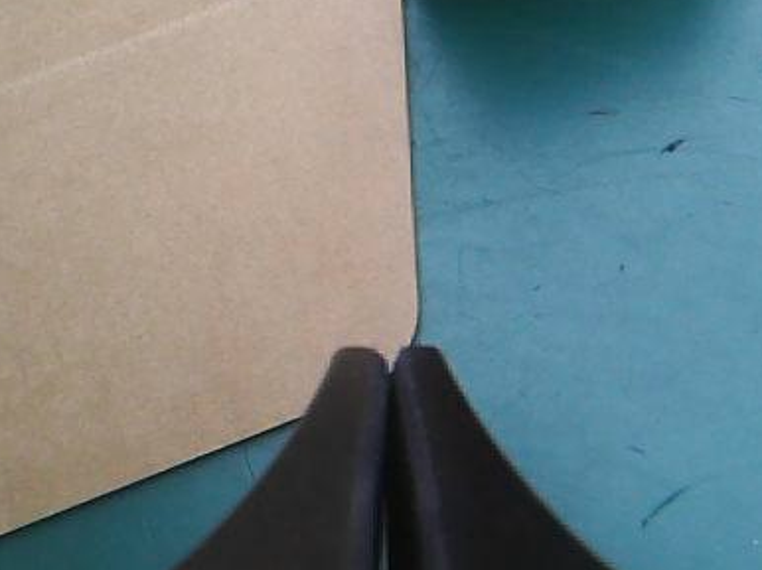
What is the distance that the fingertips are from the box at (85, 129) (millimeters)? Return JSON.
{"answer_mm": 136}
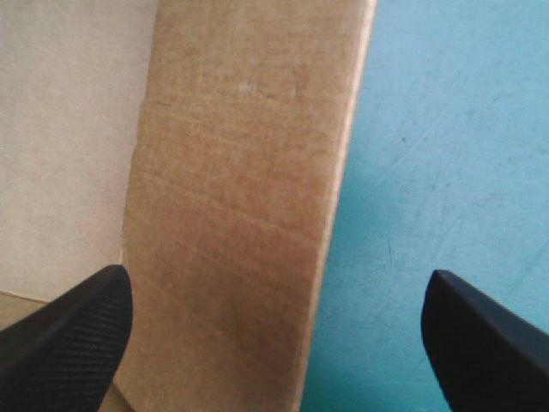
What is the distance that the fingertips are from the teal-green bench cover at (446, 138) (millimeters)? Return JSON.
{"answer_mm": 132}
